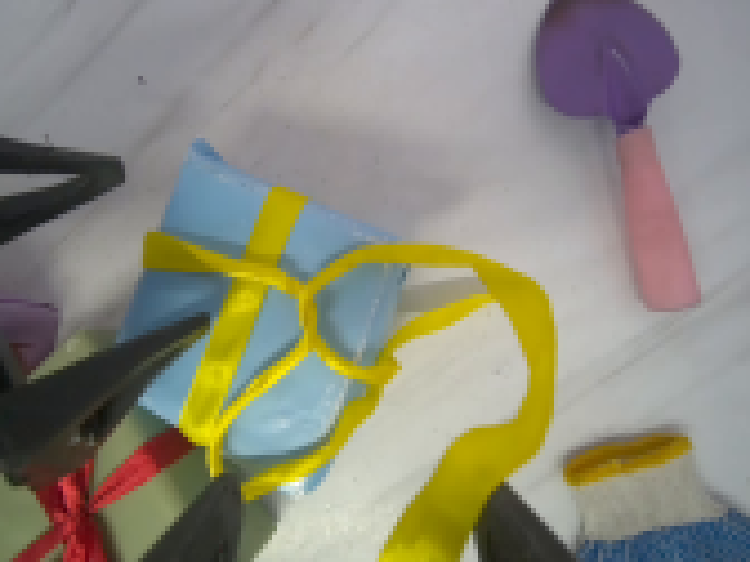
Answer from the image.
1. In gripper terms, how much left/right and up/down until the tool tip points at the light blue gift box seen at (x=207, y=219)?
left by 7.8 cm / up by 4.1 cm
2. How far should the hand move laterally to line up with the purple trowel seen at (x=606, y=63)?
right by 15.2 cm
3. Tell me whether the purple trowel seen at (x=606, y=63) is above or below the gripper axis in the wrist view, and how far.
up by 11.4 cm
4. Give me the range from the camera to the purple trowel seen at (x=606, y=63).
20.5 cm
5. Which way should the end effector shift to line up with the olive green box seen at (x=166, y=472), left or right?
left
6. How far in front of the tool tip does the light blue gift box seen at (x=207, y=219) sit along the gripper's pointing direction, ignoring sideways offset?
11.5 cm
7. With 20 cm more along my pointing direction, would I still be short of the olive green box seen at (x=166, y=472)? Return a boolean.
false
